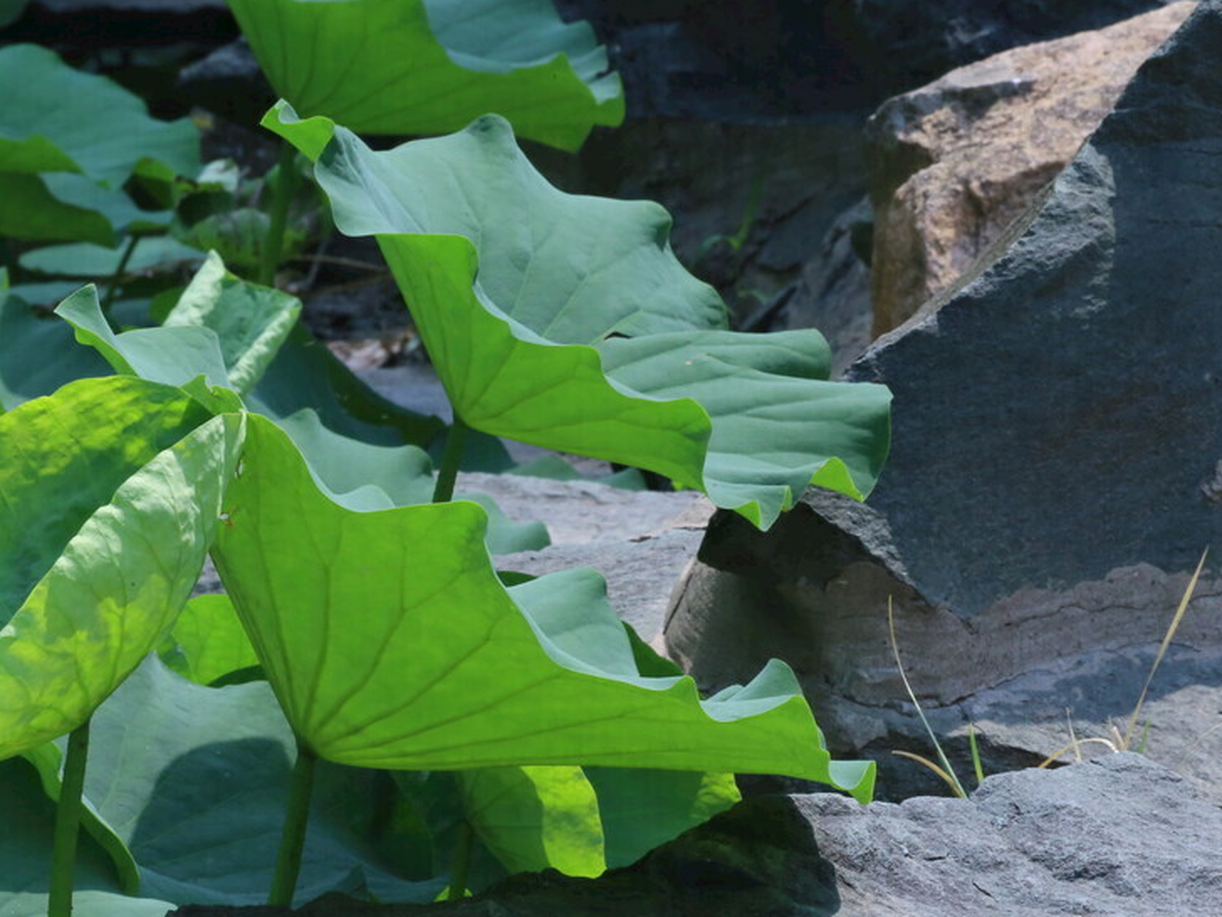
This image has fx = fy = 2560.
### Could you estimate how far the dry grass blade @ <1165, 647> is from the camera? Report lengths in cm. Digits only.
171

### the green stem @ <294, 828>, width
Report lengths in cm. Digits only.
1

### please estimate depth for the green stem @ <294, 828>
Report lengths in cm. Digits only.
136

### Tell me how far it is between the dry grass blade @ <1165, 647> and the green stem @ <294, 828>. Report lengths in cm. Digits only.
68

